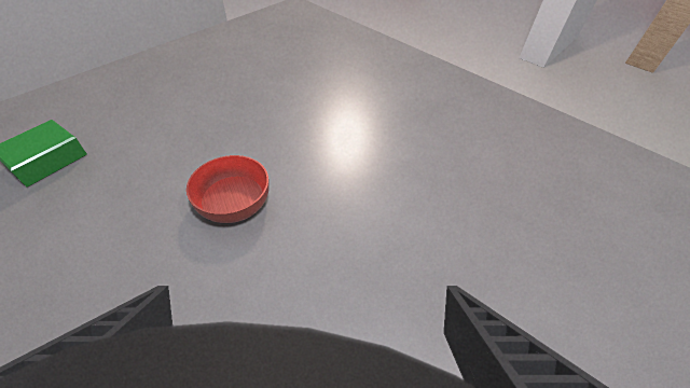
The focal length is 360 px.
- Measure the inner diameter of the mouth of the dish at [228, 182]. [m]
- Approx. 0.058 m.
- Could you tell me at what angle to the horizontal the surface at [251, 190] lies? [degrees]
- Approx. 0°.
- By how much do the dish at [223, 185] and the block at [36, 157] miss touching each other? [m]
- Approx. 0.113 m.
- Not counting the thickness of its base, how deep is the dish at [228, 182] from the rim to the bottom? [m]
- Approx. 0.018 m.
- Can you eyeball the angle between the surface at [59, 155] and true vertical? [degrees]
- Approx. 0°.
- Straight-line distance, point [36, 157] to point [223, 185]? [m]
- Approx. 0.146 m.
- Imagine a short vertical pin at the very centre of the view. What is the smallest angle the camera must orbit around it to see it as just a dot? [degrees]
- Approx. 41°.
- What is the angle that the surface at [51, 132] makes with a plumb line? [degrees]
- Approx. 90°.
